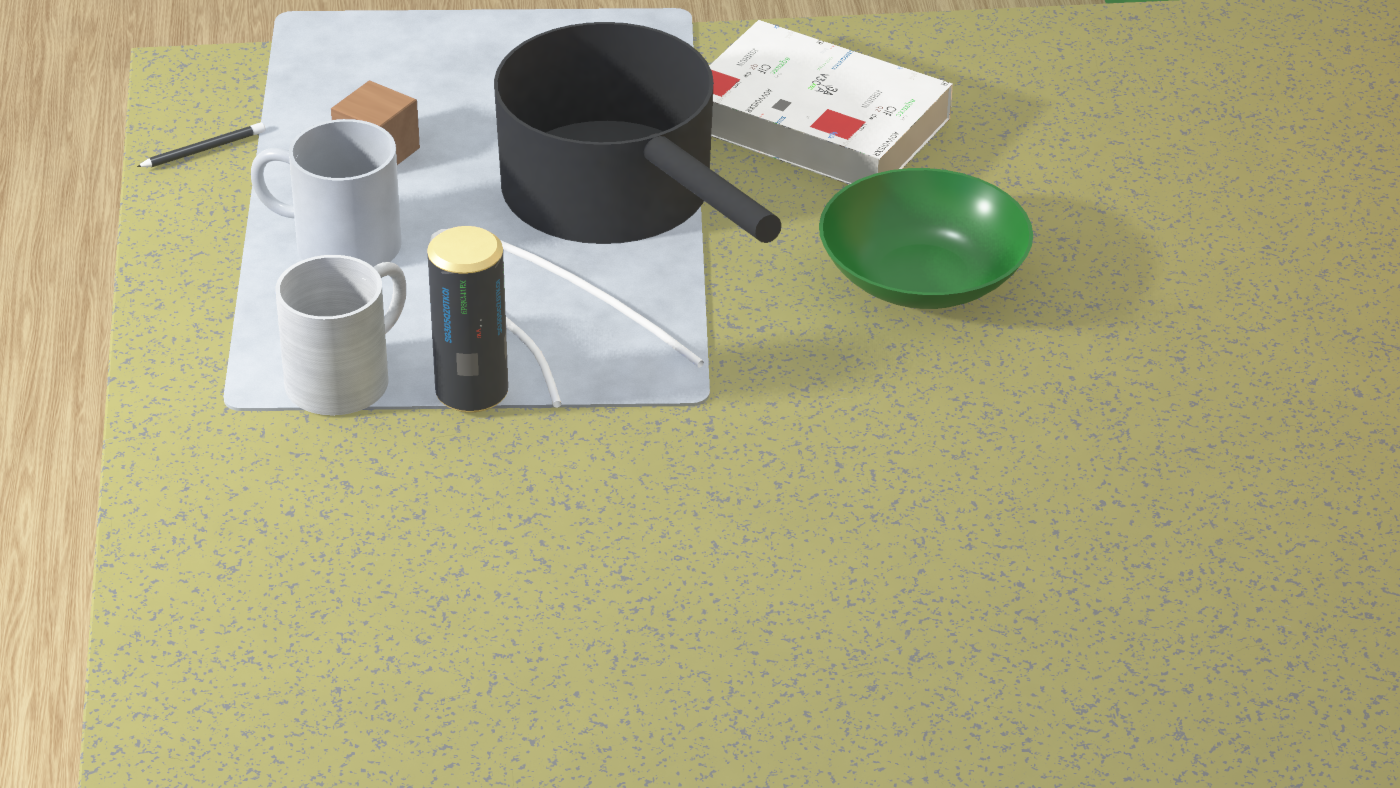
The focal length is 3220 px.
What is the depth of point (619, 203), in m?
2.460
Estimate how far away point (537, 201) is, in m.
2.479
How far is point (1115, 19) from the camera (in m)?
2.743
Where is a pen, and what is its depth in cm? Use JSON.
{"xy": [203, 145], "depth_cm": 257.1}
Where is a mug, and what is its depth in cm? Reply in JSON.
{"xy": [339, 190], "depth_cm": 240.0}
